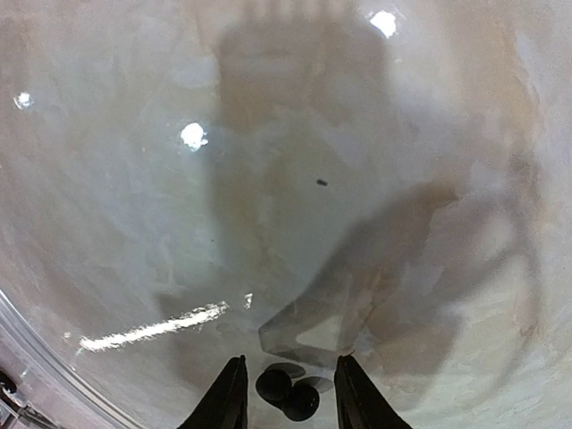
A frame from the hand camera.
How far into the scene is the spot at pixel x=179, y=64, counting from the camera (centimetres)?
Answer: 6.2cm
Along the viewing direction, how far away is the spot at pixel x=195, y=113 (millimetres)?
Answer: 68mm
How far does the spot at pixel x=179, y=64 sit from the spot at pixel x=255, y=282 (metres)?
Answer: 0.063m
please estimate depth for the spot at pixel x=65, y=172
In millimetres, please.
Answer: 83mm
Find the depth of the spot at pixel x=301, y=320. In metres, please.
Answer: 0.093m
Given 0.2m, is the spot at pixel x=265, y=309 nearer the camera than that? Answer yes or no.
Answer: Yes
